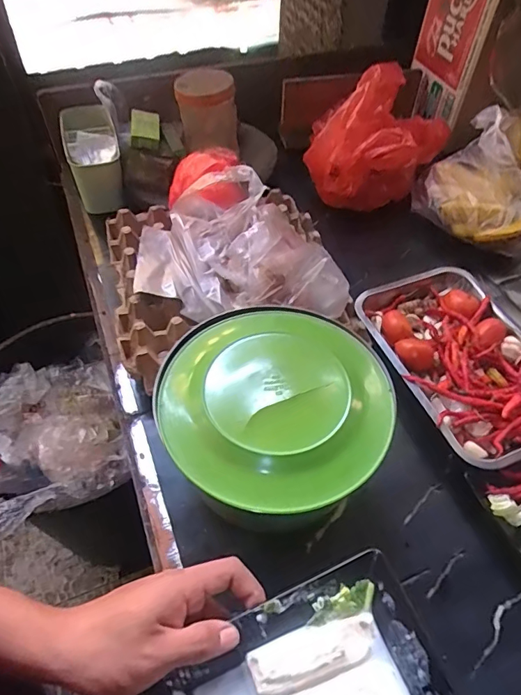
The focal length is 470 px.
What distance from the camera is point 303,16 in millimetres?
1369

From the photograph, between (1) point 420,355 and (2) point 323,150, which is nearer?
(1) point 420,355

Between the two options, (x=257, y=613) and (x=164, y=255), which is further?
(x=164, y=255)

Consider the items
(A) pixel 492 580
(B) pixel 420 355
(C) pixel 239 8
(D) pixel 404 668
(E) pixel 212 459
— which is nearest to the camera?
(D) pixel 404 668

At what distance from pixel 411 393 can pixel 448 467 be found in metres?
0.098

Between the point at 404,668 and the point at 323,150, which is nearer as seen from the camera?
the point at 404,668

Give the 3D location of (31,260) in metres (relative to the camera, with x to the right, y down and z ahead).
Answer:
(-0.522, -0.198, 1.062)

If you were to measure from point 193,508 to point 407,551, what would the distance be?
0.241 metres

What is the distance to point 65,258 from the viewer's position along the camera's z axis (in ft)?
3.465

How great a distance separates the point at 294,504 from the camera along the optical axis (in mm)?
394

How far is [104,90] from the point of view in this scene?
908mm

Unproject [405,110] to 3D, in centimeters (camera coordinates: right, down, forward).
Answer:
(32.5, -53.0, 104.0)

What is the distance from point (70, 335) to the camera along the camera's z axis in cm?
114.2

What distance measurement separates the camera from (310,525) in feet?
1.690

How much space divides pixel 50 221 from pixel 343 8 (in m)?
0.933

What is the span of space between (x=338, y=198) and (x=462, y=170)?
220mm

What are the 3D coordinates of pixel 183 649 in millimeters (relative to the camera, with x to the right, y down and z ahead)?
(-52, 206, 317)

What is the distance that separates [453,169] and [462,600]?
27.26 inches

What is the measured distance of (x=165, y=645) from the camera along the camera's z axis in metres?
0.315

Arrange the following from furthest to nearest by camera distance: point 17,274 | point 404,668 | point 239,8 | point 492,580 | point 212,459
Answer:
point 239,8 → point 17,274 → point 492,580 → point 212,459 → point 404,668

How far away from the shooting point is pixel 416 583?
491mm

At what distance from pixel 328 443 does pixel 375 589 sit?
11.9 cm

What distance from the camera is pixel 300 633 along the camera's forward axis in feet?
1.150
